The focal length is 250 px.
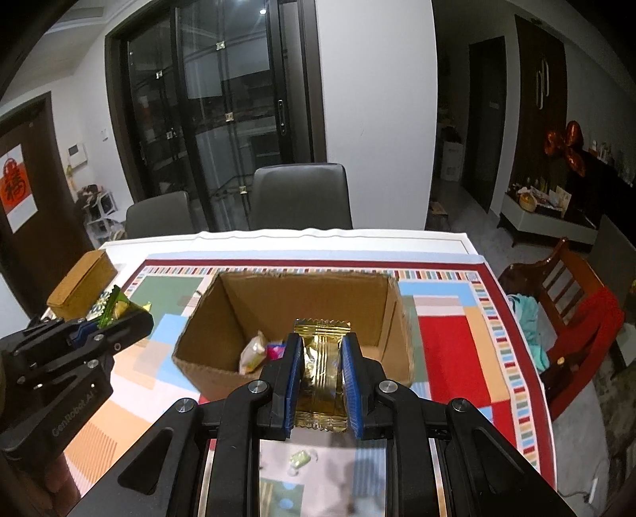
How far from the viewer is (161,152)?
1392 mm

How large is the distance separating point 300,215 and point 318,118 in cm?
62.2

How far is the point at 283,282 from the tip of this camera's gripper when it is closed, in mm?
188

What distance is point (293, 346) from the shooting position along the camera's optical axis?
0.344ft

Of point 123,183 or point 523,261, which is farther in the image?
point 523,261

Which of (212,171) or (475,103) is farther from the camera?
(475,103)

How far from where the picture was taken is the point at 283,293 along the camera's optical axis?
0.32 metres

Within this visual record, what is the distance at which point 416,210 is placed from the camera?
4.464ft

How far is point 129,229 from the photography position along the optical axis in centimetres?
80.2

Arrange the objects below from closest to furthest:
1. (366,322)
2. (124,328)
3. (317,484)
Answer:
(124,328), (317,484), (366,322)

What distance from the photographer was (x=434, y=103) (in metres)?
0.94

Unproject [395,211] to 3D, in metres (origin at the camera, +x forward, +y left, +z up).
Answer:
(1.383, -0.440, 0.372)

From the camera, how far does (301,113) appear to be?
114.8 cm

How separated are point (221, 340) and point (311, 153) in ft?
4.06

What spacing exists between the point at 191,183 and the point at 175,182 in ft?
0.58

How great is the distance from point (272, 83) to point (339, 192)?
0.86 meters

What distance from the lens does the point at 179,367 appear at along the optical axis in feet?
0.67

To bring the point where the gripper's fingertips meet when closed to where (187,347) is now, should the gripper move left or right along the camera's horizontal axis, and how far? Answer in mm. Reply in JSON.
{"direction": "left", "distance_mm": 148}

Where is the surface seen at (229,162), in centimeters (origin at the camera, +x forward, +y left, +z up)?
(141.3, 60.8, 73.2)

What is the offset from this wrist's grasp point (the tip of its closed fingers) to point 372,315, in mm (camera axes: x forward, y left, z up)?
(202, -69, -21)

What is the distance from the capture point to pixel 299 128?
1214 millimetres

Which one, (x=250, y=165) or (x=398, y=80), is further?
(x=250, y=165)

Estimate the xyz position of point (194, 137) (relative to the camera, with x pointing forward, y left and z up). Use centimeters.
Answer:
(129.5, 84.7, 90.9)

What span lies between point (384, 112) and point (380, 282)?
1.13 meters

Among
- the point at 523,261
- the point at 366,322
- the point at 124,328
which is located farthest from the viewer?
the point at 523,261

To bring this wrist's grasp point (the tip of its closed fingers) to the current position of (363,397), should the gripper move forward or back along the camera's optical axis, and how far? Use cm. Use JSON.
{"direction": "back", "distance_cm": 5.5}

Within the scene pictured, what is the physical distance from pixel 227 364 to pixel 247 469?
31.0 centimetres
